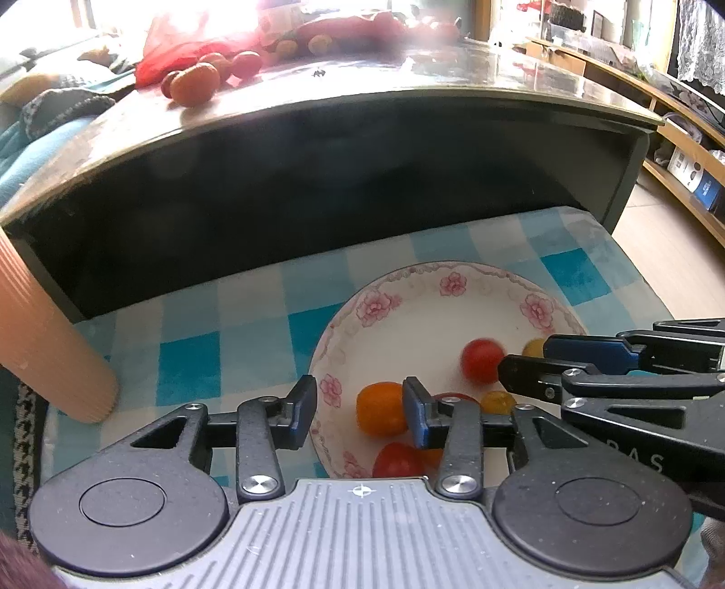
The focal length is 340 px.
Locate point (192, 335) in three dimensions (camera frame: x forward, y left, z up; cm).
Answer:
(24.8, 13.6, -2.3)

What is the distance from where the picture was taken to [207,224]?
8.95 inches

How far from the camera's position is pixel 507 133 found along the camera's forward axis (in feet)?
0.73

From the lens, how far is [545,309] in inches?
8.36

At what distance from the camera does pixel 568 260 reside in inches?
10.76

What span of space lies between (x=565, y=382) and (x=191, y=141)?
0.23 m

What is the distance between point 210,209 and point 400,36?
0.31 meters

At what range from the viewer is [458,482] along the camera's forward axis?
0.06 meters

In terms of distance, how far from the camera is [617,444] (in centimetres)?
7.2

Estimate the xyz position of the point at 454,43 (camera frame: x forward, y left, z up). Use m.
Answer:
(0.404, -0.146, 0.418)

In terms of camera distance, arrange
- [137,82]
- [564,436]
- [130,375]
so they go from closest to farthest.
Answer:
[564,436]
[130,375]
[137,82]

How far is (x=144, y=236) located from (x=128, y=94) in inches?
19.06

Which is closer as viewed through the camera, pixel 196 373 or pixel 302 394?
pixel 302 394

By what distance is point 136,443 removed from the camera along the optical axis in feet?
0.23

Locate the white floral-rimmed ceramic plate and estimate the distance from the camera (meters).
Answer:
[421,294], 0.237 meters

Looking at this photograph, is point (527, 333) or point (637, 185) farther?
point (637, 185)

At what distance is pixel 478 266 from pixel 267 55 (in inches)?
14.62

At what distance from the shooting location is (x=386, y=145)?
0.21m
